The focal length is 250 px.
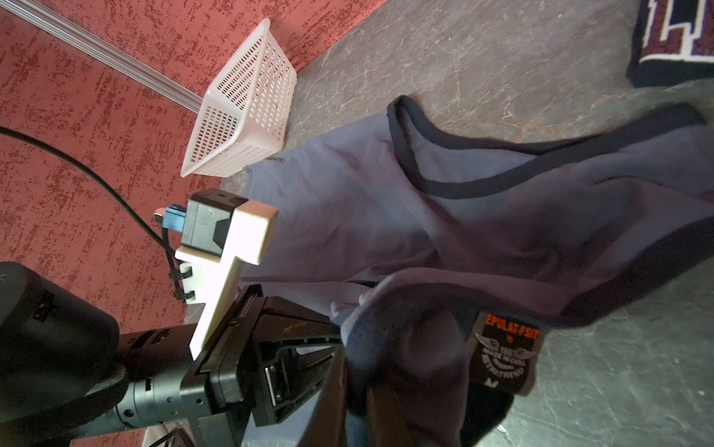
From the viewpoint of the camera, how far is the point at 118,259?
61.4cm

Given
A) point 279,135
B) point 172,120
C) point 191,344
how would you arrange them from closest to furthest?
point 191,344 < point 279,135 < point 172,120

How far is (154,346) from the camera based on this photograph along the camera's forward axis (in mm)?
174

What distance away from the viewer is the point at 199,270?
6.12 inches

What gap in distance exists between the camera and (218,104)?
2.369 ft

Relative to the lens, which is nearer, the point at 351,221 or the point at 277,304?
the point at 277,304

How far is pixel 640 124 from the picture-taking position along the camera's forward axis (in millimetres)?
156

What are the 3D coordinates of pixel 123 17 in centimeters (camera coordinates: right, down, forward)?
(-50.2, -40.9, 54.5)

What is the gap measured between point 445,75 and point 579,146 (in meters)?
0.174

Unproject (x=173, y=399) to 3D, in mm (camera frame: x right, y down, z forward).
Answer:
(-113, 108, 158)

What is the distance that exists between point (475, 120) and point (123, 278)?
81.4cm

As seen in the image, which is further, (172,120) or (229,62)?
(172,120)

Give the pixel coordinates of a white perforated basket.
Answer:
(239, 112)

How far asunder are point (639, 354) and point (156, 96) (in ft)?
3.301

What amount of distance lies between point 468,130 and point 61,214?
0.827 meters

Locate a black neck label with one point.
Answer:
[506, 356]

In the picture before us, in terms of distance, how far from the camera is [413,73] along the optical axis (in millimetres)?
334

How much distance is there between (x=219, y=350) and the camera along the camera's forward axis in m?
0.153

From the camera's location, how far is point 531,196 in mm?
194
